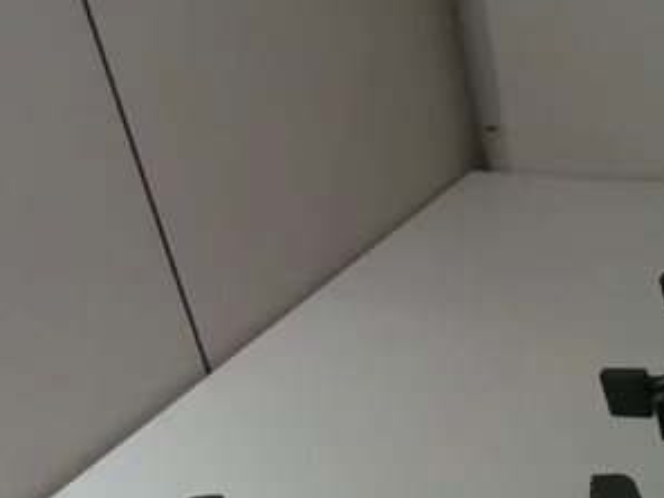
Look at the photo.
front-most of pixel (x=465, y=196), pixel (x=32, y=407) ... Pixel (x=32, y=407)
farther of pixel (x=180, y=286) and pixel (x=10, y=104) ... Pixel (x=180, y=286)
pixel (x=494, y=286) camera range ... 74.3 cm
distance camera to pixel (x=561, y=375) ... 61.0 cm
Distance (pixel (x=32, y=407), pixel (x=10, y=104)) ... 19.8 cm
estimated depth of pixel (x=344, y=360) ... 68.9 cm
